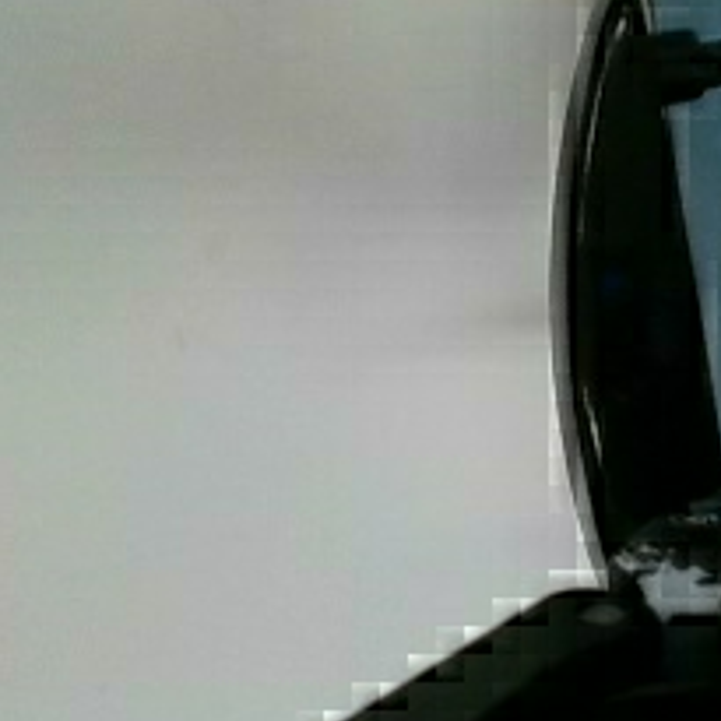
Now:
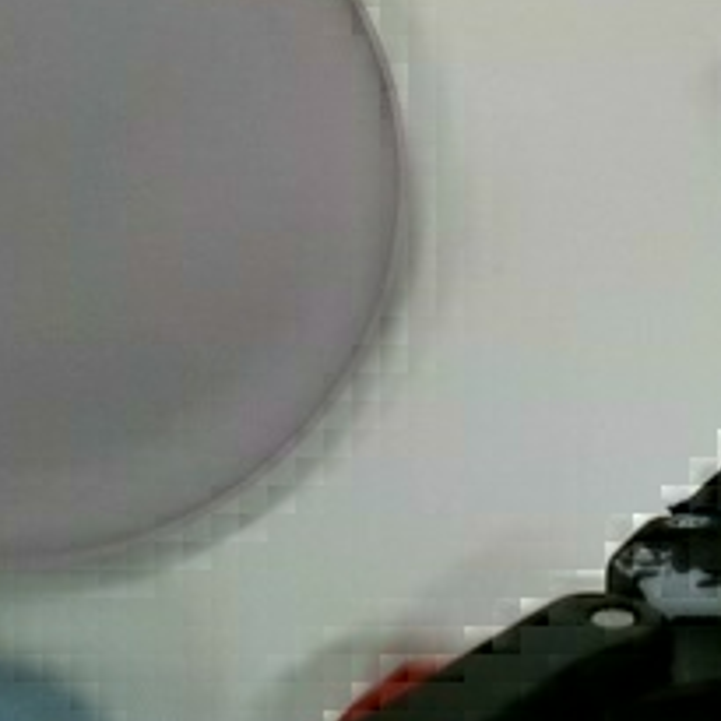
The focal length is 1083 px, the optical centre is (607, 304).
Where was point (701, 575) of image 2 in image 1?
on the gripper
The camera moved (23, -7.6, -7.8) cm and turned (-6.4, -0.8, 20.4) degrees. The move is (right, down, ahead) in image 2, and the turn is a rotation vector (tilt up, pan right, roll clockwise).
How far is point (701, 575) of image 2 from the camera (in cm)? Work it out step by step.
Same point in image 1: it moves with the camera, so can't triangulate
Estimated depth: about 11.8 cm
